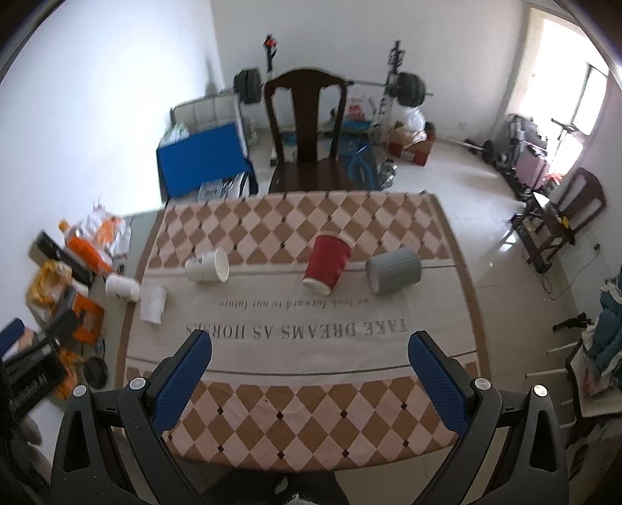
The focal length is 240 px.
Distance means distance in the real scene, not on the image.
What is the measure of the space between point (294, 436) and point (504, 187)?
9.215ft

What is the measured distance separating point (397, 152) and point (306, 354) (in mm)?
2015

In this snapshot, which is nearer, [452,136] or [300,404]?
[300,404]

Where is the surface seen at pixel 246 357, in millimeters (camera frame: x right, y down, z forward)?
(-127, 189, 445)

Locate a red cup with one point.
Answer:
(327, 264)

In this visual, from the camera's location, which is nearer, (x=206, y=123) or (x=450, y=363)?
(x=450, y=363)

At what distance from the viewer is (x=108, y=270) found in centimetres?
53.9

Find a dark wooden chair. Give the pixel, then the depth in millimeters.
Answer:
(307, 128), 1112 millimeters

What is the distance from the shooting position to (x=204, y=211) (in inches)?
25.62

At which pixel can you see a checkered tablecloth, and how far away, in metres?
(296, 420), 0.380 metres

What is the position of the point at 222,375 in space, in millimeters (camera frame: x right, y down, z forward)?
(-176, 226, 424)

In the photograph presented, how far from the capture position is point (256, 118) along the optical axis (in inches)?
76.45

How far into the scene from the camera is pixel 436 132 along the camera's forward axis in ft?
6.76

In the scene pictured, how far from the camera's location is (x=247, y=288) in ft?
1.72

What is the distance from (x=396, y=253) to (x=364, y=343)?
19.6 cm

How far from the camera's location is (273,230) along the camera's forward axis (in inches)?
23.87

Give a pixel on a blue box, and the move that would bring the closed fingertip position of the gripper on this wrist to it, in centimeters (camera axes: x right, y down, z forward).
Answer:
(202,159), offset (-53.9, -56.1, 91.5)

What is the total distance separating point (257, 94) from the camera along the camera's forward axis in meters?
1.46

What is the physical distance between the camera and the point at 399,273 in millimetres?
455

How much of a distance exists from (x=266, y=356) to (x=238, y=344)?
64 mm

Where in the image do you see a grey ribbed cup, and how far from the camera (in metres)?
[393,270], 0.454 metres

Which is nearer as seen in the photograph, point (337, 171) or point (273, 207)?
point (273, 207)
